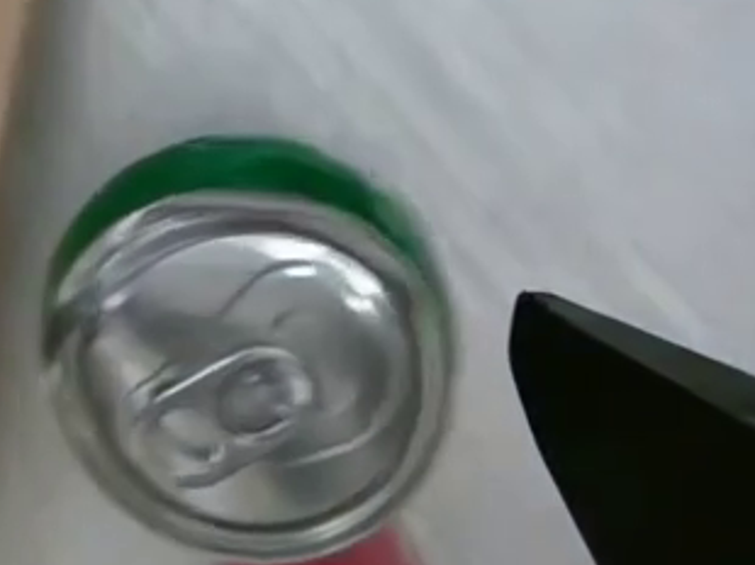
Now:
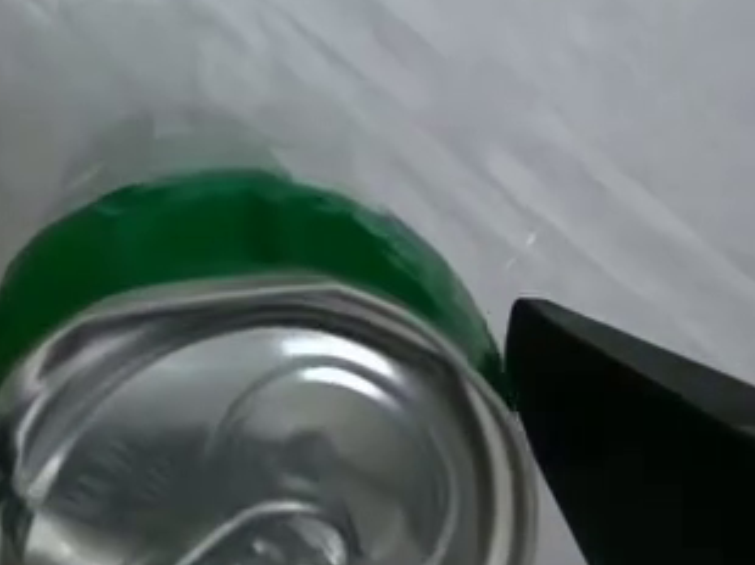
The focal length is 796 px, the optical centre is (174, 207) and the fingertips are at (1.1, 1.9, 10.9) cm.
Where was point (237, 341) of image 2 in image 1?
[259, 239]
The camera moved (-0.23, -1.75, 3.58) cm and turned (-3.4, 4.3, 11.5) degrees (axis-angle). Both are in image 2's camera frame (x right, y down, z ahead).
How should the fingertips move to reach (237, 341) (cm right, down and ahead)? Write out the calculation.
Same point in image 1: (259, 239)
Lens distortion: small
Corrected for the turn = (259, 239) rotated by (3.4, -4.3, -11.5) degrees = (199, 180)
Shift in y = 180 - 341 = -161 px
Pixels from centre = 180 - 207 = -27 px
Depth = (focal length · move down - pixels from centre · move ahead) / shift = (796 · (-1.75) - (-27) · 3.58) / (-161) = (-1393 - (-96.66)) / (-161) = -1296.34 / (-161) = 8.1 cm
Right of the camera = (x - centre x) · depth / focal length = (237 - 174) · 8.1 / 796 = 0.6 cm
Down from the camera = (y - centre y) · depth / focal length = (341 - 207) · 8.1 / 796 = 1.4 cm
Offset = (right, down, depth) - fingertips = (0.6, 1.4, 8.1) - (1.1, 1.9, 10.9) = (-0.5, -0.5, -2.8) cm
Between the fingers? maybe
